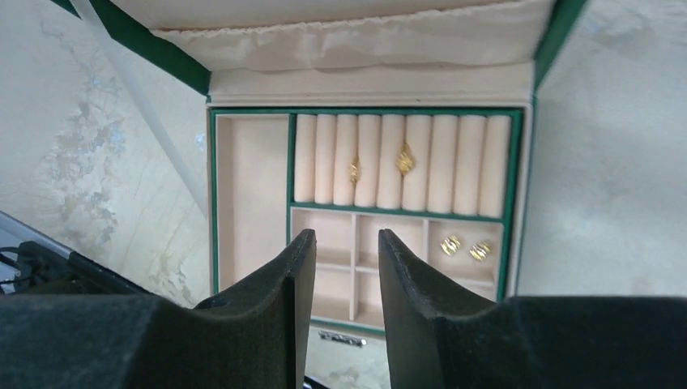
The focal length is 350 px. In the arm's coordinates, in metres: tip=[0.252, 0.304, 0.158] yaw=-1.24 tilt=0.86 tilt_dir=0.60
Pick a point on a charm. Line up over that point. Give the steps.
Charm: pixel (404, 161)
Going straight down, the gripper lands at: (388, 212)
Offset right in the image ≈ 0.010 m
Offset up in the image ≈ 0.033 m
Image right, in the arm's axes = (cos(yaw), sin(yaw)) = (cos(-1.24), sin(-1.24)) = (0.325, -0.946)
Image up, in the arm's axes = (-sin(yaw), cos(yaw)) = (0.946, 0.325)
Move = offset right * image right + offset up * image up = 0.010 * (0.325, -0.946) + 0.033 * (0.946, 0.325) = (0.034, 0.001) m
Goal = tip + move = (0.252, 0.304) + (0.034, 0.001) = (0.286, 0.305) m
Length of the move = sqrt(0.034^2 + 0.001^2) = 0.034 m
Lined up already (within 0.02 m)? 0.034 >= 0.02, so no
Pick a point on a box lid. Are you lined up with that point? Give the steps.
Box lid: pixel (201, 38)
Going straight down, the gripper lands at: (388, 212)
Offset right in the image ≈ -0.100 m
Offset up in the image ≈ 0.105 m
Image right, in the arm's axes = (cos(yaw), sin(yaw)) = (cos(-1.24), sin(-1.24)) = (0.325, -0.946)
Image up, in the arm's axes = (-sin(yaw), cos(yaw)) = (0.946, 0.325)
Move = offset right * image right + offset up * image up = -0.100 * (0.325, -0.946) + 0.105 * (0.946, 0.325) = (0.067, 0.129) m
Goal = tip + move = (0.252, 0.304) + (0.067, 0.129) = (0.319, 0.433) m
Length of the move = sqrt(0.067^2 + 0.129^2) = 0.145 m
Lined up (within 0.02 m)? 0.145 >= 0.02, so no
